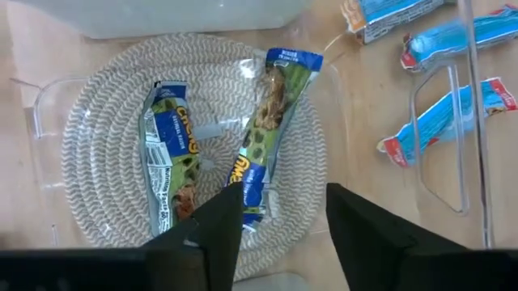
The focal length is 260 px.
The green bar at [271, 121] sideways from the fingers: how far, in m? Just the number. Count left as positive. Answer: +0.003
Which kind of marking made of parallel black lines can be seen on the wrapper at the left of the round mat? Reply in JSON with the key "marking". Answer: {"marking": "barcode"}
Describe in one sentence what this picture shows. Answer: Two green and blue wrapped snack bars lie over a round, pale coiled mat, with more blue and red wrapped items to the right on a light wood-coloured surface and dark gripper fingers at the bottom edge.
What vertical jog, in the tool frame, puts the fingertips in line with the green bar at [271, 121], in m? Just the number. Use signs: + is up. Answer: +0.012
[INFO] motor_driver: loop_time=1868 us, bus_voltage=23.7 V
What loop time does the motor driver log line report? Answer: The log line reports a loop time of 1868 us.
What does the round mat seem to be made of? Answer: It seems to be made of woven or coiled rope.
